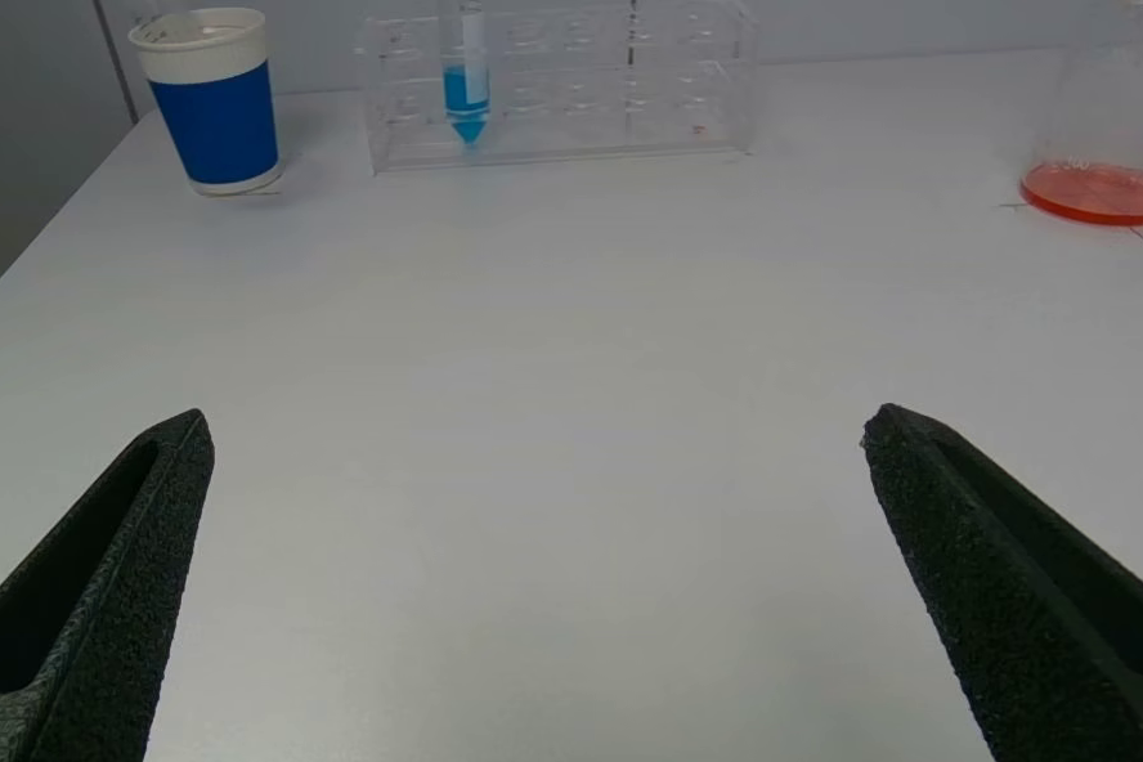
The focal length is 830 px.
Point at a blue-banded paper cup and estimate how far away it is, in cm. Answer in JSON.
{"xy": [202, 46], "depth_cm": 45.5}
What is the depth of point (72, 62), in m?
0.706
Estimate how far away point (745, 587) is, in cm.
26.0
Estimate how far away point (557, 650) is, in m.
0.248
